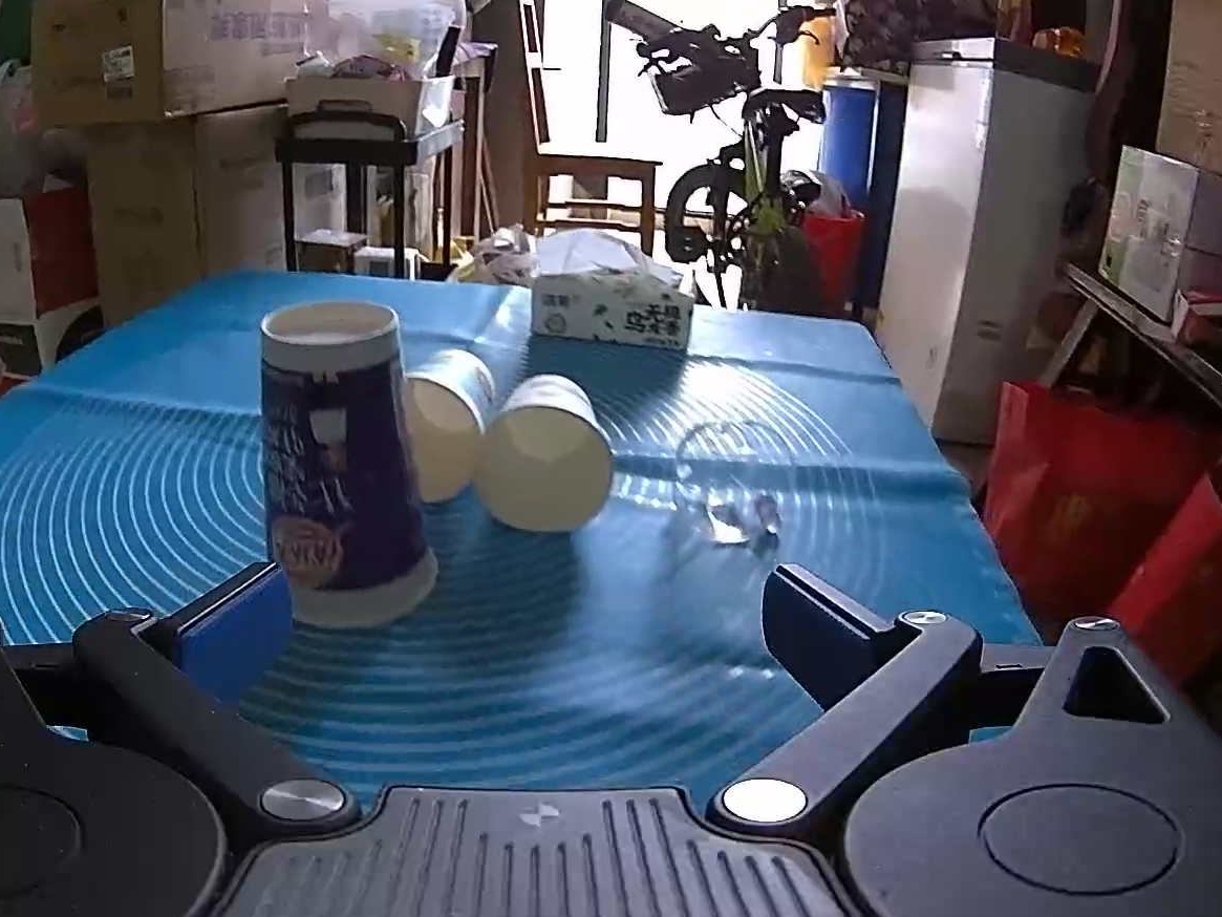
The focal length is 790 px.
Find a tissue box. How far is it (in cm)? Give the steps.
Pixel: (607, 306)
Opposite edges: (532, 297), (691, 315)
Size in the image = √((691 - 532)² + (315 - 297)²) = 160 px
Real size ≈ 12.6 cm
Distance = focal length · real size / size in the image = 790 · 12.6 / 160 = 62.2 cm
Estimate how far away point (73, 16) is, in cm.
79.3
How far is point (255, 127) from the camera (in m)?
1.006
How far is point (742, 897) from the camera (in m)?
0.046
